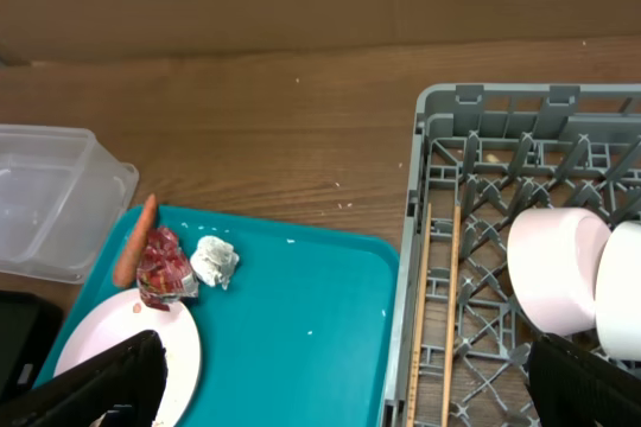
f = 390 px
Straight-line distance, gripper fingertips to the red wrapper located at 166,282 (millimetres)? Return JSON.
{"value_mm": 440}
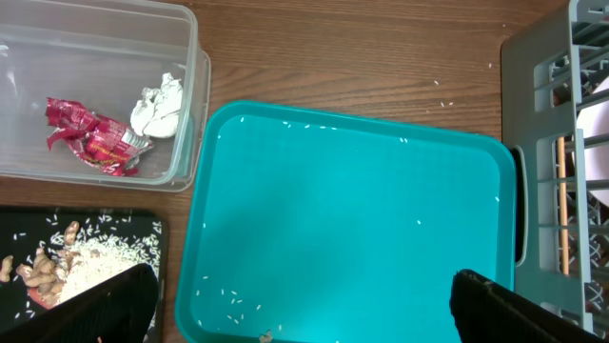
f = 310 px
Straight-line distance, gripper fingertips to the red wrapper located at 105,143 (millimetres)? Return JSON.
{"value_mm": 376}
